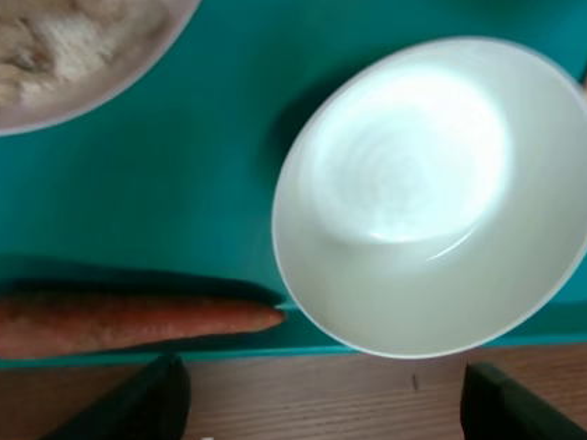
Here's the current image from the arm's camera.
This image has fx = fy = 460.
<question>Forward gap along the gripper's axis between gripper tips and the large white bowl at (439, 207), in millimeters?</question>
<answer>~114 millimeters</answer>
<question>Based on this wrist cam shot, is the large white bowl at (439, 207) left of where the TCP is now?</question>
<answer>no</answer>
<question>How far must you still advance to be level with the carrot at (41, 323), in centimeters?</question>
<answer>~7.1 centimeters</answer>
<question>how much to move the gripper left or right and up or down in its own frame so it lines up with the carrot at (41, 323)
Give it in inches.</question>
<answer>left 4.4 inches and down 1.7 inches</answer>
